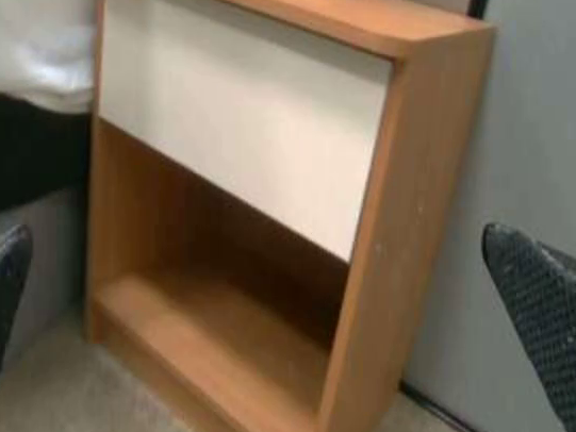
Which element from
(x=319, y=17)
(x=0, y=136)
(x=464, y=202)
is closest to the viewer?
(x=319, y=17)

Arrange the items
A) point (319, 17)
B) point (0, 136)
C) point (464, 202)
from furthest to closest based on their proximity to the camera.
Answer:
point (464, 202)
point (0, 136)
point (319, 17)

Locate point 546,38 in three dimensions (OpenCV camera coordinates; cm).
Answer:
(31.5, -16.5, 69.3)

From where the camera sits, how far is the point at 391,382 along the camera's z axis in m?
0.797

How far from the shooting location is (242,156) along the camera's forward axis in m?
0.550

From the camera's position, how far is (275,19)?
495 millimetres

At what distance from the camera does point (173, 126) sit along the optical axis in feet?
1.939

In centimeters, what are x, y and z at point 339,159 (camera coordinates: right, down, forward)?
(4.5, -4.0, 49.5)

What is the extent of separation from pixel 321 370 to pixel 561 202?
35.4cm

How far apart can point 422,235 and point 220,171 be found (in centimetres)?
26.9

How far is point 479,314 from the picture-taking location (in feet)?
2.636

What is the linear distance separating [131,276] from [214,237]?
195mm

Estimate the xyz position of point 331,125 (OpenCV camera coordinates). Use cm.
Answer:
(3.8, -6.3, 49.1)

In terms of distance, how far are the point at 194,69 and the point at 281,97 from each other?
11.2 cm

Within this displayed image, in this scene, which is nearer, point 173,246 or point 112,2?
point 112,2

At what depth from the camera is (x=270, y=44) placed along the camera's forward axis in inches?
19.86

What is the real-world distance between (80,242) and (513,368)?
659 millimetres

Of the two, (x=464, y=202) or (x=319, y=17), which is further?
(x=464, y=202)

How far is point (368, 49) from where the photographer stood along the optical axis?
1.463 ft

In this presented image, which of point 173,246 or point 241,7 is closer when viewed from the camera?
point 241,7

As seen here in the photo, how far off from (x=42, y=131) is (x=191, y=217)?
316 mm

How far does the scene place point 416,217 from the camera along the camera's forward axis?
2.047ft

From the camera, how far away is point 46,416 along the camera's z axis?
643 millimetres
